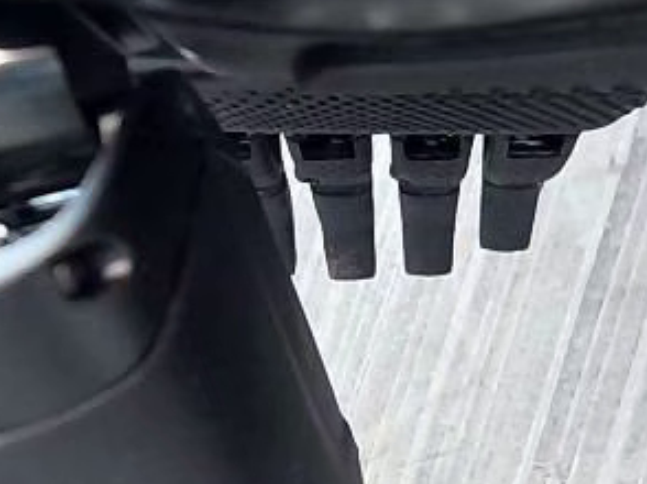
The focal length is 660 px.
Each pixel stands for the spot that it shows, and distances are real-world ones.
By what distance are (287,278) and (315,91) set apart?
21 millimetres

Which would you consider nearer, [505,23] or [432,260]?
[505,23]

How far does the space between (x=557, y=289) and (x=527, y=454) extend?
0.15 meters

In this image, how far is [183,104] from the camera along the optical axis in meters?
0.06

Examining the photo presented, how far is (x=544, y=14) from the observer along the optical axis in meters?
0.06

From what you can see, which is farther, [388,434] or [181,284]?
[388,434]

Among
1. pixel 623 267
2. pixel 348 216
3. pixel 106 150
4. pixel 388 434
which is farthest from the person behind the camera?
pixel 388 434

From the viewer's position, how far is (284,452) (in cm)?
6.5

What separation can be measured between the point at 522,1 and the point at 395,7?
0.01 m

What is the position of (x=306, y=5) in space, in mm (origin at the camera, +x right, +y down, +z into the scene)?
(-2, -22, 61)

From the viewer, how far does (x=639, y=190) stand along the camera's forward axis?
1.815 feet

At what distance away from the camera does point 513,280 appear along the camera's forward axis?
2.045 ft

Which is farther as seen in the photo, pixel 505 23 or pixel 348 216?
pixel 348 216

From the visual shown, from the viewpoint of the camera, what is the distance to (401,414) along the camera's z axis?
0.70 meters

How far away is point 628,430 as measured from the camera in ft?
1.83

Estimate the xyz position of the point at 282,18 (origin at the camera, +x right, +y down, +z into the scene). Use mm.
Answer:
(-4, -21, 63)

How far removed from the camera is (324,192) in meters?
0.14

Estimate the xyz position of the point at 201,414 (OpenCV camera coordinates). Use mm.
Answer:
(-10, 14, 59)

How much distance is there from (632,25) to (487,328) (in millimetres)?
601

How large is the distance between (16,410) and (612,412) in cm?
59.5

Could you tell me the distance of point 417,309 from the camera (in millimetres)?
691

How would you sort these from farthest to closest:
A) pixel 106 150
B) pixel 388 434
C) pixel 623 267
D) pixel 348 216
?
1. pixel 388 434
2. pixel 623 267
3. pixel 348 216
4. pixel 106 150

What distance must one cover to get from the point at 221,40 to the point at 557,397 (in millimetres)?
598
